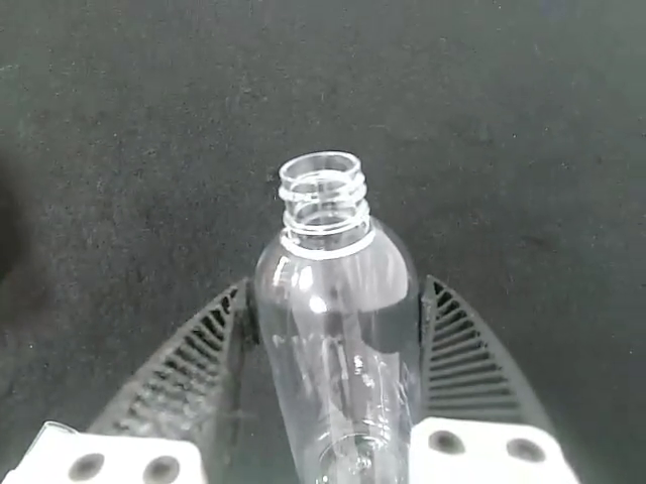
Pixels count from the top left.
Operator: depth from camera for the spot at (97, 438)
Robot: 78 mm
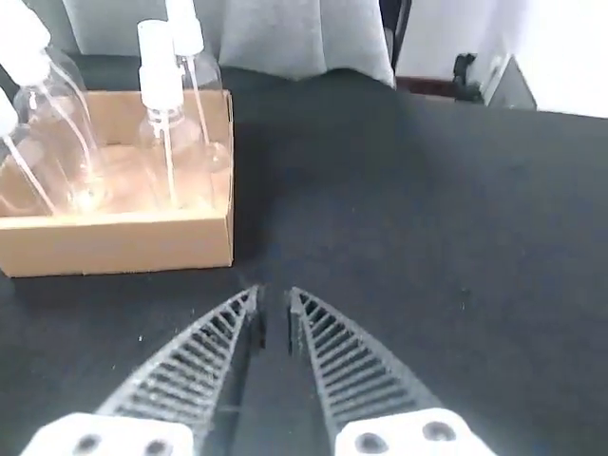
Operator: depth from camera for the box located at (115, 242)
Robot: 281 mm
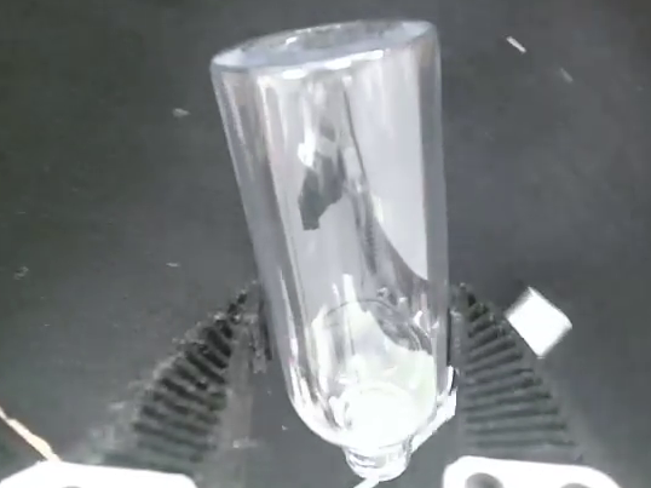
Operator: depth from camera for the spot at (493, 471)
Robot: 77 mm
